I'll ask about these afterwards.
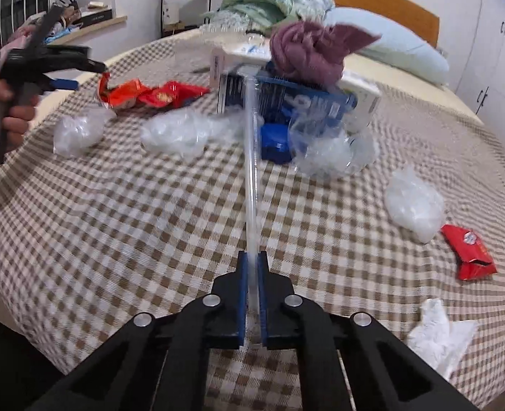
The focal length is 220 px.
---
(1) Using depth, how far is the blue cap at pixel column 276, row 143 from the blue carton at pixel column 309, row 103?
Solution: Estimated: 0.055 metres.
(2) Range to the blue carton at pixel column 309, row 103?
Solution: 0.193 metres, roughly.
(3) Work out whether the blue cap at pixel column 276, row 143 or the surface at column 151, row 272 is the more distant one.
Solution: The blue cap at pixel column 276, row 143 is more distant.
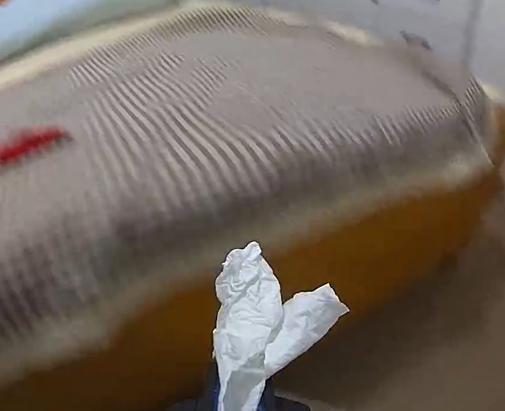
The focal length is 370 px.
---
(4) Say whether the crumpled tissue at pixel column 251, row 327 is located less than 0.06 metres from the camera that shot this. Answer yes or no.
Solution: No
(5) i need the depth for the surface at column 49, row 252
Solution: 0.264 metres, roughly.
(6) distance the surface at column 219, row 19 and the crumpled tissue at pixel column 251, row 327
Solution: approx 1.000 metres
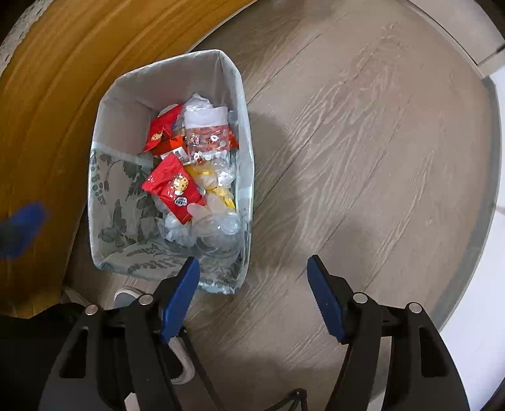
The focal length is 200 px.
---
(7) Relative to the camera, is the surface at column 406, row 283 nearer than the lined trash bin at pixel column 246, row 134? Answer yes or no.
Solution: No
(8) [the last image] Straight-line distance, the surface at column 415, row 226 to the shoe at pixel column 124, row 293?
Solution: 0.702 metres or so.
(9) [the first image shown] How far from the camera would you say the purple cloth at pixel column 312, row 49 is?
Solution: Roughly 0.166 metres from the viewpoint.
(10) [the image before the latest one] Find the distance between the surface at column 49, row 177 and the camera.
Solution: The depth is 0.323 metres.
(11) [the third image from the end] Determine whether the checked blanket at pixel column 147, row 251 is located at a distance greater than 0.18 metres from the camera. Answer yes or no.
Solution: No
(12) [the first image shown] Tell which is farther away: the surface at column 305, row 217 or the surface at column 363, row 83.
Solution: The surface at column 363, row 83 lies farther out.
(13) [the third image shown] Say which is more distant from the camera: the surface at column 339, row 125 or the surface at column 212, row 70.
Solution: That's the surface at column 339, row 125.
